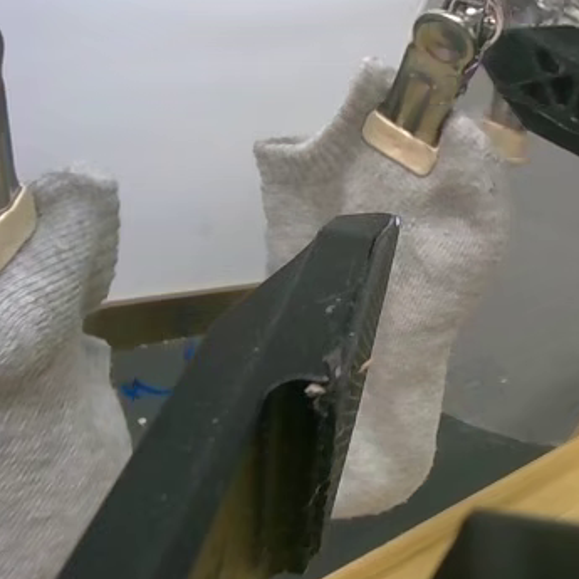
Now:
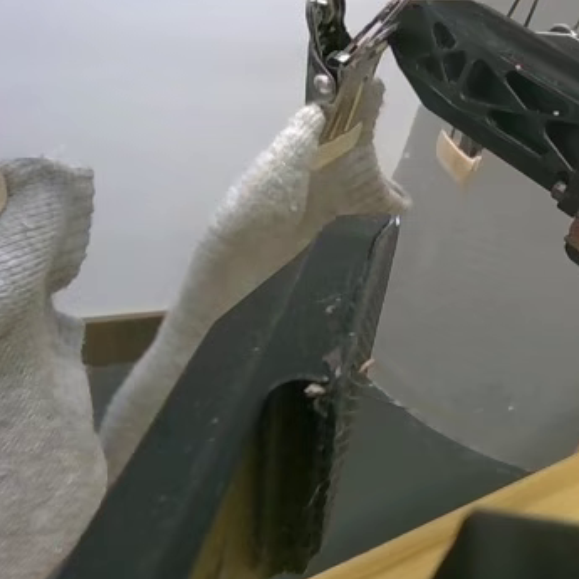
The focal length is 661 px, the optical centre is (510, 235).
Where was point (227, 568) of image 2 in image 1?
on the gripper
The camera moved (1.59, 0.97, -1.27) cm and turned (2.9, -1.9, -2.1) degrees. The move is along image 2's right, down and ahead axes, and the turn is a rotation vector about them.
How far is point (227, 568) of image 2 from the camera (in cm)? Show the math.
Same point in image 1: it moves with the camera, so can't triangulate
Estimated depth ~ 5.5 cm
